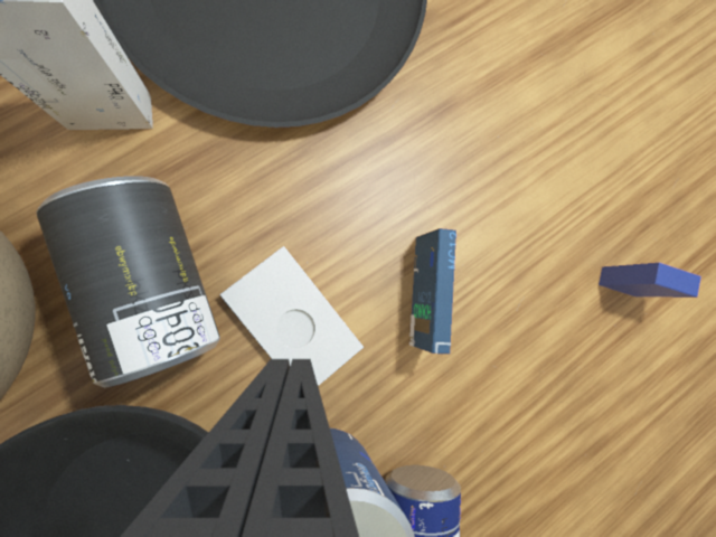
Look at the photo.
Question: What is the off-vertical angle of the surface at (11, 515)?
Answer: ~39°.

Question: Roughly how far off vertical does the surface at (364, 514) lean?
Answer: ~90°.

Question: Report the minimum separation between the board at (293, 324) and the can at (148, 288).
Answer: ~13 mm.

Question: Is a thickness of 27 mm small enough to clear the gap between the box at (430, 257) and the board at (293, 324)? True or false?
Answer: True.

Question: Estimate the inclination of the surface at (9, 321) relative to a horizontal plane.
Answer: ~87°.

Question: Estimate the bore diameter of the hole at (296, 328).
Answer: ~28 mm.

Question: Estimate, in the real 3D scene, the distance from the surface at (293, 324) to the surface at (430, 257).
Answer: ~110 mm.

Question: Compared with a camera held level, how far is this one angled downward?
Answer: ~78°.

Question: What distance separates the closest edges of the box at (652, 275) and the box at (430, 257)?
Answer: ~153 mm.

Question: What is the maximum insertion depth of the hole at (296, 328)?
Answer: ~5 mm.

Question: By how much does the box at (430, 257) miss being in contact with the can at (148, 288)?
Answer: ~138 mm.

